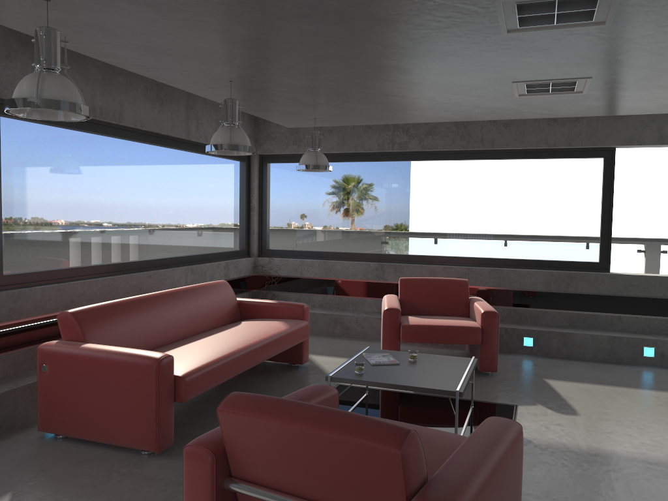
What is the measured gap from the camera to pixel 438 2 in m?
2.80

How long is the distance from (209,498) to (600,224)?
6139 mm

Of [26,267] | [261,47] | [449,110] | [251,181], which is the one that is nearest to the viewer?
[261,47]

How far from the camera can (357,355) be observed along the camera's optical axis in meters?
4.83

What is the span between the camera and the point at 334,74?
4.26 metres

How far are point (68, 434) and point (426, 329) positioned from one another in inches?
131

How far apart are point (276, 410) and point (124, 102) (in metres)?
4.47

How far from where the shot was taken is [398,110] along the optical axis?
18.7 ft

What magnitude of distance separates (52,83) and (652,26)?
3094 millimetres

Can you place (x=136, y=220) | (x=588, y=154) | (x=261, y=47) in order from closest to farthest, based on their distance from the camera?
(x=261, y=47), (x=136, y=220), (x=588, y=154)

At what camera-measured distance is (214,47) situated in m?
3.62

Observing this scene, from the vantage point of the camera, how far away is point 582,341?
661 centimetres

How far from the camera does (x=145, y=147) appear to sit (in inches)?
246

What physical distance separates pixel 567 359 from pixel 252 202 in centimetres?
466

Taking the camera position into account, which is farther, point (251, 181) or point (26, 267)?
point (251, 181)

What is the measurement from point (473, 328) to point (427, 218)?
2286 mm

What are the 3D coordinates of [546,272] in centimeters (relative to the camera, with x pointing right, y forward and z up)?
(260, 707, -27)

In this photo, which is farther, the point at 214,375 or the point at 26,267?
the point at 26,267

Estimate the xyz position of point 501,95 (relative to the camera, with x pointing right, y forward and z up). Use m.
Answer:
(1.43, 4.92, 1.32)

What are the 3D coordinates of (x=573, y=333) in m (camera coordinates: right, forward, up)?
(2.75, 6.64, -0.95)

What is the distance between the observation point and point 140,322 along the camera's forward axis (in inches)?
186

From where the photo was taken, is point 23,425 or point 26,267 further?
point 26,267

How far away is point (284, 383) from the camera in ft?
18.0
